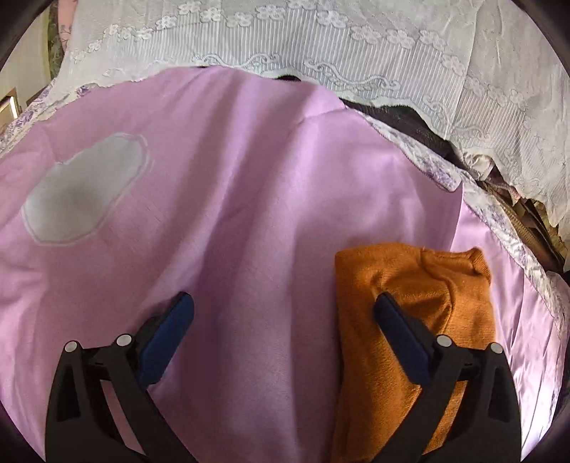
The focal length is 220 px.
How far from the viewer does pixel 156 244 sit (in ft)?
0.416

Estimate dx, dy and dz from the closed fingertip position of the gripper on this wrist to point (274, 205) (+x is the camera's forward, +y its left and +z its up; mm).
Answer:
(10, 5, 53)

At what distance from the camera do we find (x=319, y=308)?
0.125 m

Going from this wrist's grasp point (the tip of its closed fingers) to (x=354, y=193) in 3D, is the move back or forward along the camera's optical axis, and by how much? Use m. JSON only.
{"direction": "forward", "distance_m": 0.063}

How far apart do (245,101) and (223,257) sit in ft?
0.623

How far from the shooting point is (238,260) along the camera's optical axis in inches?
4.69

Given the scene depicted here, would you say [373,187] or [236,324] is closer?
[236,324]

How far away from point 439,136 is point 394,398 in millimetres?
468

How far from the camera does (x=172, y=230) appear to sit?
13.6cm

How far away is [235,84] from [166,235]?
0.235 meters

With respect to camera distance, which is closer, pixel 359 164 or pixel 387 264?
pixel 387 264

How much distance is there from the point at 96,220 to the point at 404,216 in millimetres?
285

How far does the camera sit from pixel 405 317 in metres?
0.081

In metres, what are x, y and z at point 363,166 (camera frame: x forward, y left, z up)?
(0.221, -0.087, 0.072)

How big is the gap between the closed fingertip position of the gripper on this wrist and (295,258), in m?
0.021

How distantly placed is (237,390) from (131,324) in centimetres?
7.0

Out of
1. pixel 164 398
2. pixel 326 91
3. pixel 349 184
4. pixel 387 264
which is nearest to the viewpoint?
pixel 164 398

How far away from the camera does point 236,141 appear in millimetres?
176

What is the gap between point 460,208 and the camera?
198 millimetres

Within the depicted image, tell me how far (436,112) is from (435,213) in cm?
24.6

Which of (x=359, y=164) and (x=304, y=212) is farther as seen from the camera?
(x=359, y=164)

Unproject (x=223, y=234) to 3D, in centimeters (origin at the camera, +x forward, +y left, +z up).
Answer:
(13.1, 3.7, -0.1)

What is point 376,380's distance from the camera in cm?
8.1

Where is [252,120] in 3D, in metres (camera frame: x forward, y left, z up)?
(0.198, 0.031, 0.113)

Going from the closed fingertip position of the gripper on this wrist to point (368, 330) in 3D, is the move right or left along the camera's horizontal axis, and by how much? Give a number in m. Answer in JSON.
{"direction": "right", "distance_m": 0.044}

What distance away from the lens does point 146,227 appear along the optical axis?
0.131 meters

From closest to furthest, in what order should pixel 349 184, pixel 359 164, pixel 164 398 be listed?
pixel 164 398
pixel 349 184
pixel 359 164
